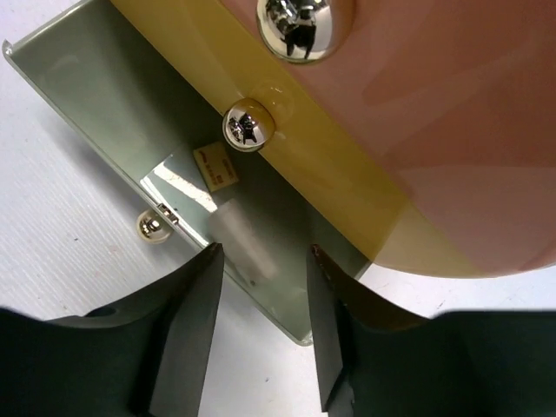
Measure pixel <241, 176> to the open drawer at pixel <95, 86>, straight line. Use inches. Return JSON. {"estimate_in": 4.3}
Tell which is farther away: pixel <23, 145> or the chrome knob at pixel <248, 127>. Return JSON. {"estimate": "pixel <23, 145>"}
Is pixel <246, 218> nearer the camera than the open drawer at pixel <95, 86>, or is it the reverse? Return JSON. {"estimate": "open drawer at pixel <95, 86>"}
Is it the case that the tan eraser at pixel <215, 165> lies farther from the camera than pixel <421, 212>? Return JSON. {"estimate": true}
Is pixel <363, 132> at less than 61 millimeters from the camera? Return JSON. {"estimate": false}
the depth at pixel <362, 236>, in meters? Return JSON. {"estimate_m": 0.177}
